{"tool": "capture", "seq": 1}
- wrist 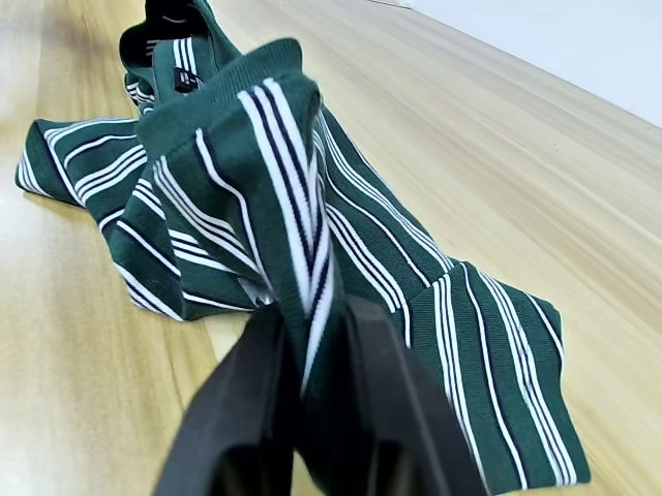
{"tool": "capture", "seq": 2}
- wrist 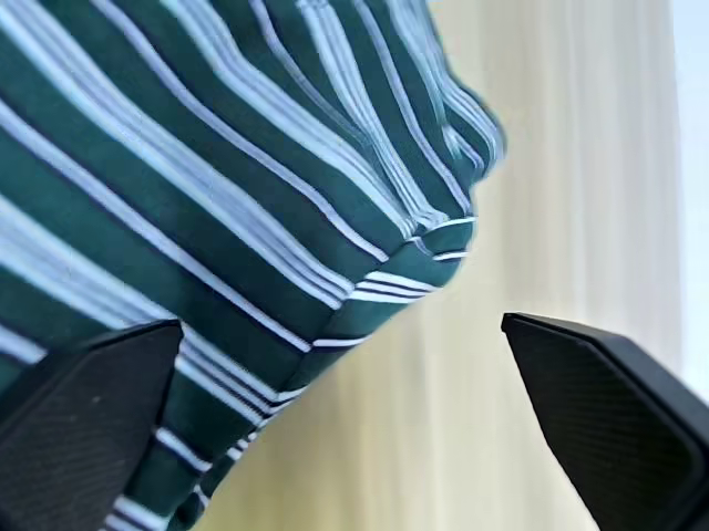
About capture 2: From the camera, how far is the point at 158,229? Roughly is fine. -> 4 inches
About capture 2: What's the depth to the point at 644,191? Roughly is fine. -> 14 inches
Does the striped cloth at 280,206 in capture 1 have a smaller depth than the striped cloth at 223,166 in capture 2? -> Yes
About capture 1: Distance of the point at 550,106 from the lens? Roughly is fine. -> 16 inches
